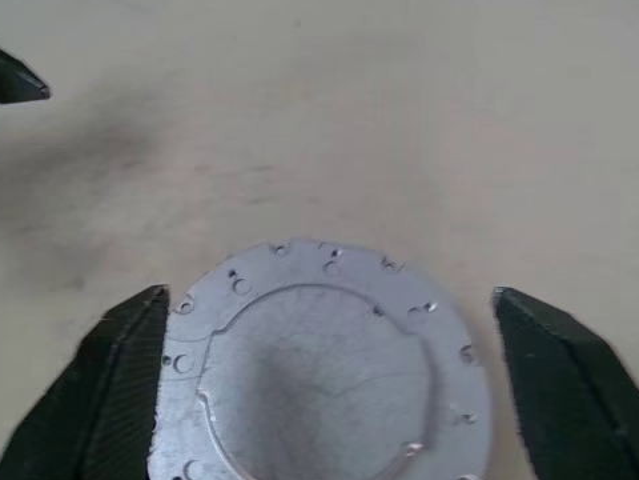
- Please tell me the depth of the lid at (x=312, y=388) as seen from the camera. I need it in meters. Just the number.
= 0.125
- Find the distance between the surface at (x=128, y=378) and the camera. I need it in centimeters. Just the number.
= 7.5
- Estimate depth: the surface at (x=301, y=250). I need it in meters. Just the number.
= 0.147
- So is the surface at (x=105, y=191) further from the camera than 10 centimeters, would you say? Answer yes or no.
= yes
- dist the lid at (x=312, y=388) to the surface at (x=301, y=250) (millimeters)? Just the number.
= 39
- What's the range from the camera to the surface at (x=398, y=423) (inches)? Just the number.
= 4.7
